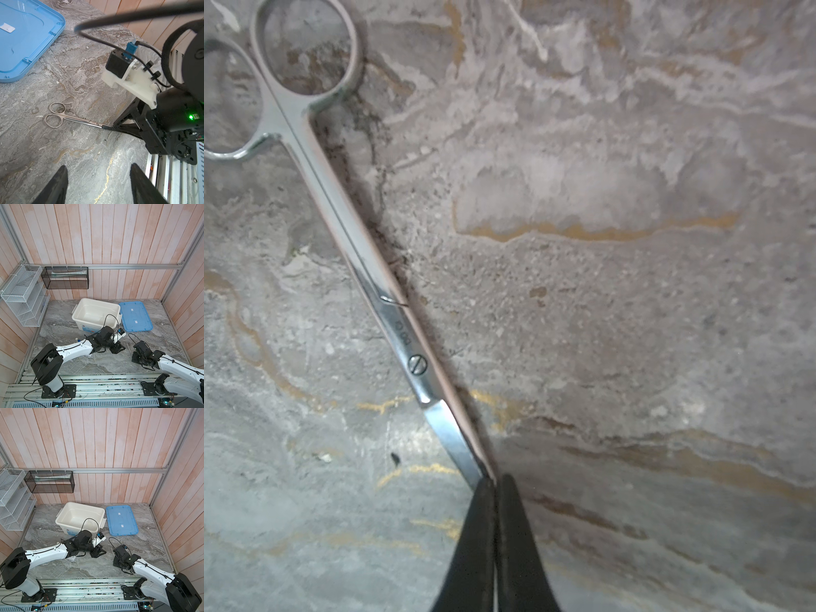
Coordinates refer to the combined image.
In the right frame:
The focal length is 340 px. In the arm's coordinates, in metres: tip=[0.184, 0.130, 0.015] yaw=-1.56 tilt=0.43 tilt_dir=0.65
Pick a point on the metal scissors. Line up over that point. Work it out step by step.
Metal scissors: pixel (346, 222)
Spot straight below the gripper: (496, 481)
Offset right in the picture ≈ -0.042 m
Offset up in the picture ≈ 0.069 m
Picture right, in the arm's axes = (cos(yaw), sin(yaw)) = (cos(-1.56), sin(-1.56)) = (0.011, -1.000)
Picture up, in the arm's axes = (-sin(yaw), cos(yaw)) = (1.000, 0.011)
Move = offset right × picture right + offset up × picture up = -0.042 × (0.011, -1.000) + 0.069 × (1.000, 0.011) = (0.069, 0.043) m
New position = tip + move = (0.184, 0.130) + (0.069, 0.043) = (0.253, 0.173) m
Length of the move = √(0.069² + 0.043²) = 0.081 m
Lined up already (within 0.02 m)? 0.081 ≥ 0.02, so no
